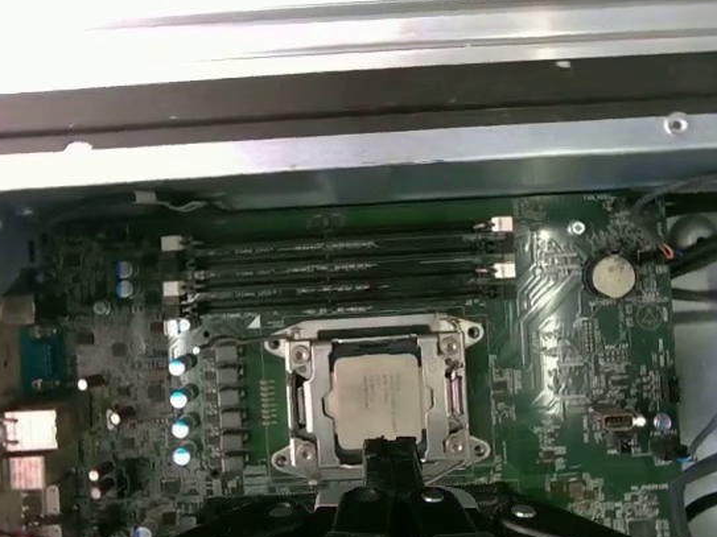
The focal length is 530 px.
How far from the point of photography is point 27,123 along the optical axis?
98 millimetres

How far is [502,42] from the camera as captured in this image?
0.268 metres

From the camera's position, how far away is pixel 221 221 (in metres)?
0.246

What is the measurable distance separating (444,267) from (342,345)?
0.059 meters

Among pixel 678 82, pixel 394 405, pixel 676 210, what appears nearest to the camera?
pixel 678 82

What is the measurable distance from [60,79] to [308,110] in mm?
233

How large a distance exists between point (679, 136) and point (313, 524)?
0.343 ft

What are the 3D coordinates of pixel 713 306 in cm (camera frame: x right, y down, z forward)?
(18.0, 1.9, 26.3)

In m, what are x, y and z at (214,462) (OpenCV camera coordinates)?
(-0.068, 0.091, 0.248)

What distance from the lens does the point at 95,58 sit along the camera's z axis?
267mm

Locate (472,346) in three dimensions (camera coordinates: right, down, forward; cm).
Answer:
(5.4, 3.7, 24.8)

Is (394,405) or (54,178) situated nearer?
(54,178)

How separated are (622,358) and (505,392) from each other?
2.29 inches

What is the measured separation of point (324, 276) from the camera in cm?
24.5

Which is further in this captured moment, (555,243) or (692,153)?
(555,243)

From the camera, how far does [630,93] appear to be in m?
0.097

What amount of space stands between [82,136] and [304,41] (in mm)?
194

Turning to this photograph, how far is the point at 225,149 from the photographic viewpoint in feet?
0.324

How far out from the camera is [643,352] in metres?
0.248

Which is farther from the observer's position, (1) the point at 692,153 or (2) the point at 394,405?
(2) the point at 394,405

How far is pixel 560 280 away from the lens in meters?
0.248

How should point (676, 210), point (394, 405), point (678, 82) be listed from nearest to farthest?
1. point (678, 82)
2. point (394, 405)
3. point (676, 210)

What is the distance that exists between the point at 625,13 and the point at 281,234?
0.693 ft
